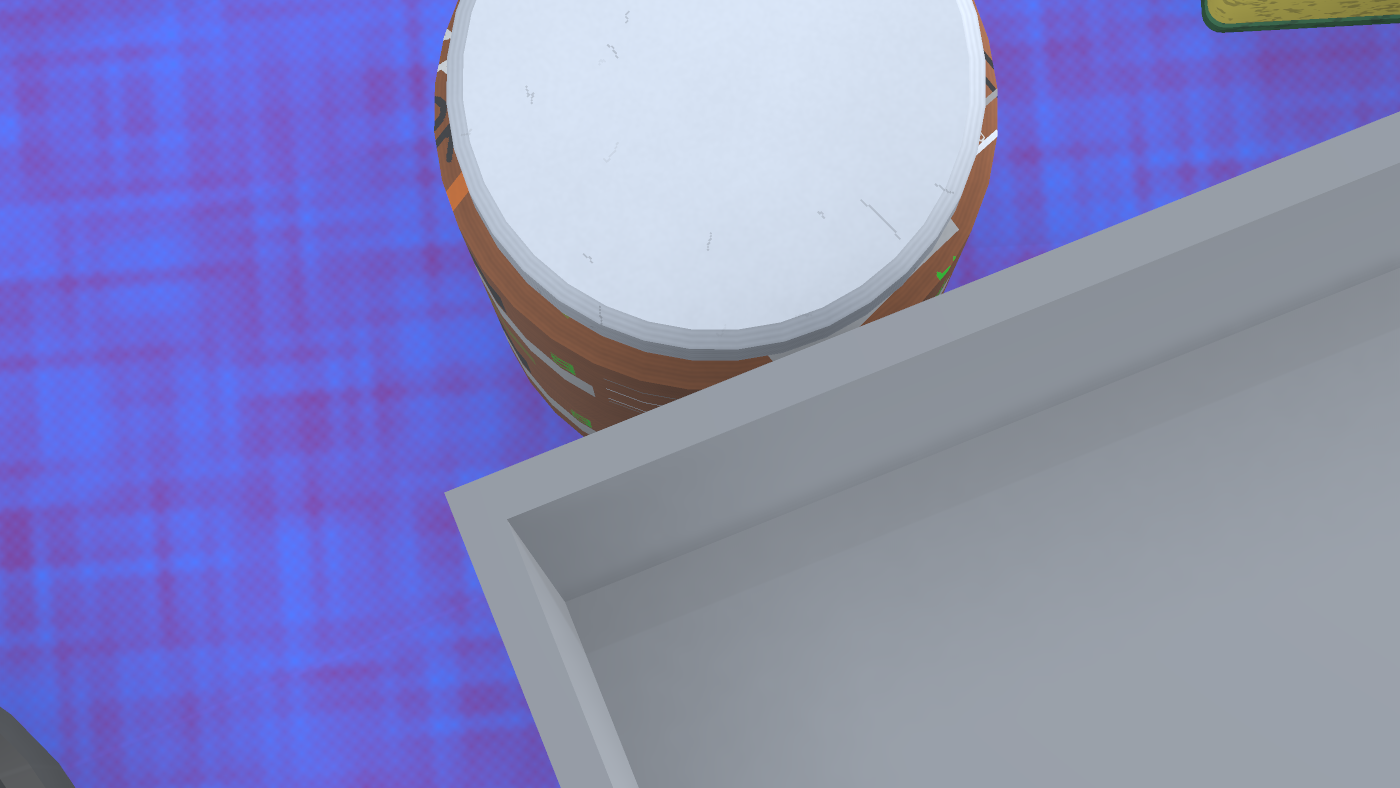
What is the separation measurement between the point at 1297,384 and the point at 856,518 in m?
0.070

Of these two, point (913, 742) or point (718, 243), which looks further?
point (913, 742)

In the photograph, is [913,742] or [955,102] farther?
[913,742]

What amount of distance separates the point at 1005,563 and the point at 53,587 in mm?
144

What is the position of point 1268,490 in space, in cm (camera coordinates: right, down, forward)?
(8.6, 1.5, 58.4)

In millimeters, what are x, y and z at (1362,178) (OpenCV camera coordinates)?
(72, -23, 421)

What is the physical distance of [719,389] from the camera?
0.417 metres

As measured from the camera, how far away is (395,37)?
1.950ft

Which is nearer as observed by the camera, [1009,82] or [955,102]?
[955,102]

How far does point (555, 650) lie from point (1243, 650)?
0.633ft

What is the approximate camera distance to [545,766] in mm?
582

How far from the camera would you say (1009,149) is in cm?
59.2

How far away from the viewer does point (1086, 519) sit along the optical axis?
58.3cm

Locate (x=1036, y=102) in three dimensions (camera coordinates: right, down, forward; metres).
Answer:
(0.051, -0.045, 0.593)

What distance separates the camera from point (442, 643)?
584mm

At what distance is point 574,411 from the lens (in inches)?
21.47

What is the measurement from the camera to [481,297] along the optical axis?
0.590m

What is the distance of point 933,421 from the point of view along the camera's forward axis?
0.520 meters

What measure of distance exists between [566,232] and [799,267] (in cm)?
2.7

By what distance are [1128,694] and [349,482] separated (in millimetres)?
122

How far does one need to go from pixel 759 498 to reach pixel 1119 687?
7.9cm
